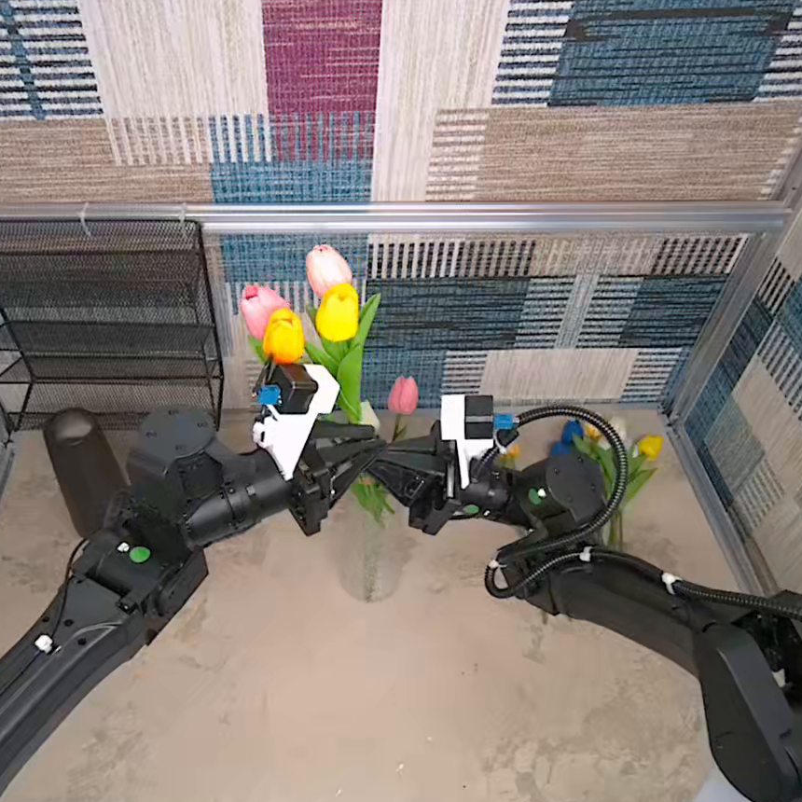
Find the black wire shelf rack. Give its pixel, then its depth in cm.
(111, 321), 113.0 cm
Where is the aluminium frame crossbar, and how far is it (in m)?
(764, 217), 0.992 m
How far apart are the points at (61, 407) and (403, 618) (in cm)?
54.8
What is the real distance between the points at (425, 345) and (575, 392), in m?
0.30
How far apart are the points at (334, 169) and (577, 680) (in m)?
0.75
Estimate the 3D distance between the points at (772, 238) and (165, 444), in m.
0.96
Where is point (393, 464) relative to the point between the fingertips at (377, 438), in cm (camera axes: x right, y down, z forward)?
1.8, 2.3, 3.5
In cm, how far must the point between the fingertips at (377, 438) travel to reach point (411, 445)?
5.3
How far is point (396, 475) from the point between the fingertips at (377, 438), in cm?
8.4
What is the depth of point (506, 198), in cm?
98.3
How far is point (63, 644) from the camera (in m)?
0.48
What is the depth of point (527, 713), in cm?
90.3
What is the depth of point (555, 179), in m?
0.97
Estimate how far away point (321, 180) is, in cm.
95.5
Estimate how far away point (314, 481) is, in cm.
58.7
